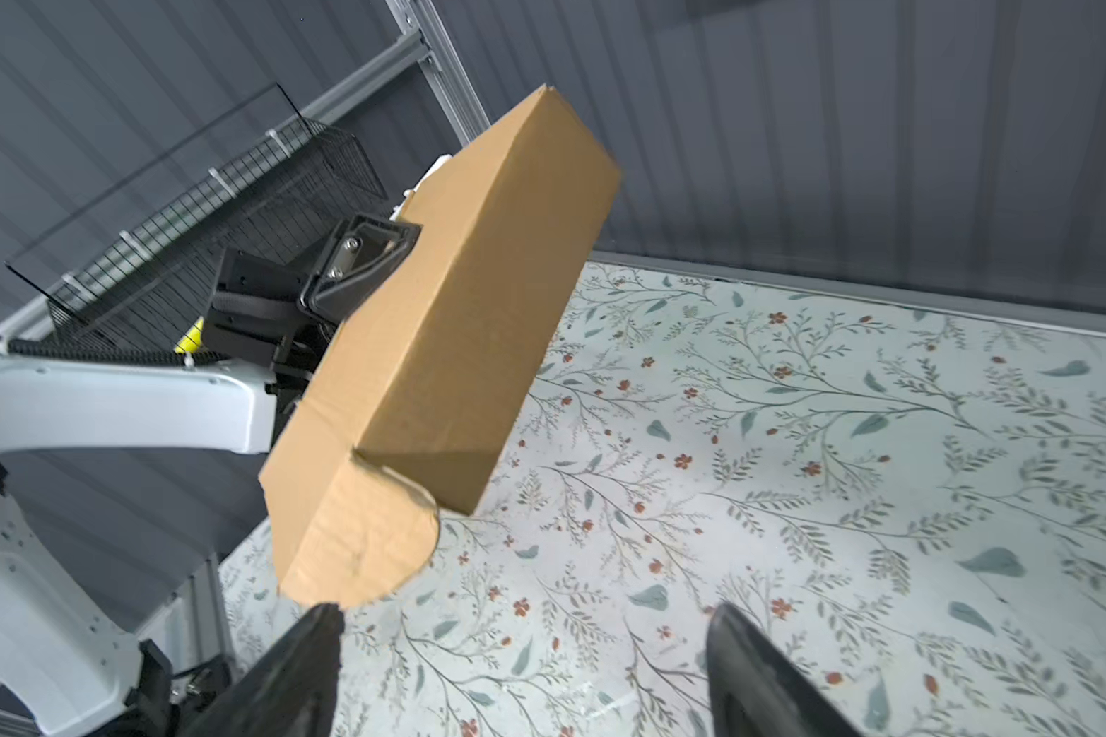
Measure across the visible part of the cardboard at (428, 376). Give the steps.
Actual size ≈ 19.4 cm
Edges: (306, 604), (572, 110)
Size in pixels = sqrt((572 - 306)^2 + (604 - 110)^2) = 561 px
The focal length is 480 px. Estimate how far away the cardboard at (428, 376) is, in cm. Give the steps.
Distance from the camera = focal length * actual size / size in pixels = 480 * 19.4 / 561 = 16.6 cm
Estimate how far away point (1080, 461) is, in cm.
32.4
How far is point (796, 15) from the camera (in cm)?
40.6
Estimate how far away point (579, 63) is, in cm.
59.8
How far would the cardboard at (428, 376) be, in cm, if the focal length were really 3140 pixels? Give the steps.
Distance from the camera = focal length * actual size / size in pixels = 3140 * 19.4 / 561 = 108.6 cm
